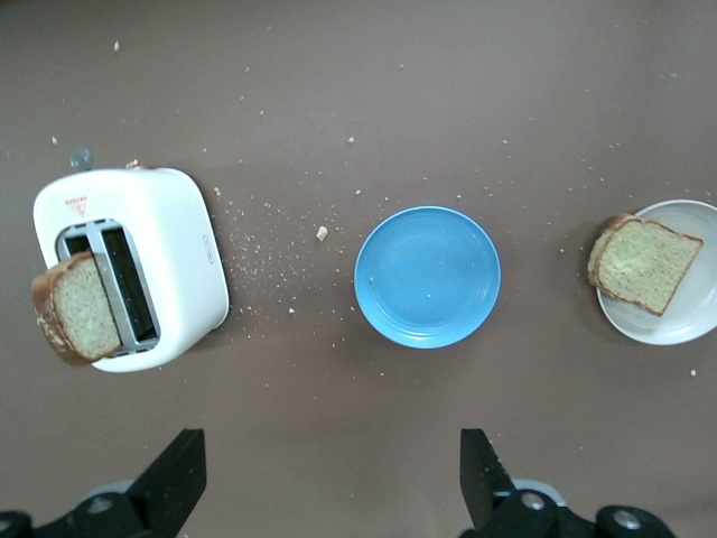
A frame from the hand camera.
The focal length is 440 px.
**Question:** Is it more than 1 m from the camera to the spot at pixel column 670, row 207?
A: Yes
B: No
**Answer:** B

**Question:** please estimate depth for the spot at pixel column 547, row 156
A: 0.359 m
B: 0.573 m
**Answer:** B

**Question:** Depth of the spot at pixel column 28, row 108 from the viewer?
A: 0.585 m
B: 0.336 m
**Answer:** A

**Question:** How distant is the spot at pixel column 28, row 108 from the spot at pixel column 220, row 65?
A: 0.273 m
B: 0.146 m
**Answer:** A

